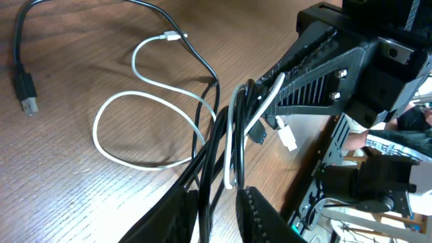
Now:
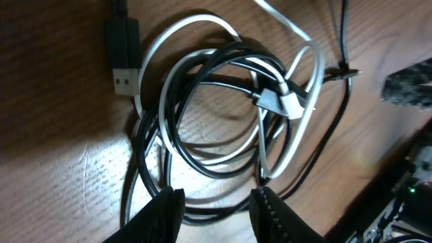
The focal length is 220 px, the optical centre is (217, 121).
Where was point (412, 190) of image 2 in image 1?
[322, 171]
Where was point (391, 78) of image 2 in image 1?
moved
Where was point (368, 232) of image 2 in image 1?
[302, 208]
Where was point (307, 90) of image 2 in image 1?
[215, 116]
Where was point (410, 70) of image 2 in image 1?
moved
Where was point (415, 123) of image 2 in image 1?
[316, 126]
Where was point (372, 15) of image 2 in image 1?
[246, 69]
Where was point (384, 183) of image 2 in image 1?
[307, 172]
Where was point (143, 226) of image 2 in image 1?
on the gripper
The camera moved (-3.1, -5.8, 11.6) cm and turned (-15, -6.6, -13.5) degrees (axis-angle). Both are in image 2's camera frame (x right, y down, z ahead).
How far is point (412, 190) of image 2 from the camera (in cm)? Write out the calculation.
Same point in image 1: (322, 171)
Lens distortion: small
With the camera's turn undone = (322, 171) rotated by (15, 6.6, 13.5) degrees = (341, 141)
Parallax in x = 341 - 412 = -71 px
Pixels from centre = 341 - 217 = 124 px
Depth = (focal length · move right - pixels from centre · move ahead) / parallax = (220 · (-3.1) - 124 · 11.6) / (-71) = (-682 - 1438.4) / (-71) = -2120.4 / (-71) = 29.9 cm
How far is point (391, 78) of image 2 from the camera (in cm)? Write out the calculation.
Same point in image 1: it moved, so can't triangulate
Estimated depth ≈ 12.4 cm
